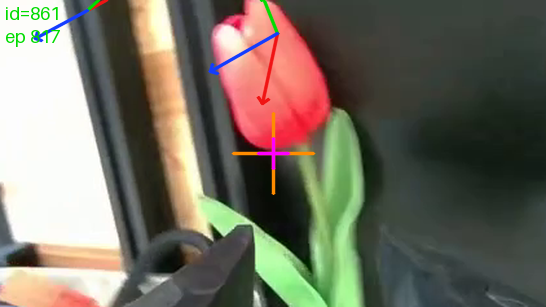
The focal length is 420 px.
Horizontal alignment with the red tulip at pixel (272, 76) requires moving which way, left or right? Left.
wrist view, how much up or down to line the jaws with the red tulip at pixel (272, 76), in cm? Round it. Up: 4 centimeters.
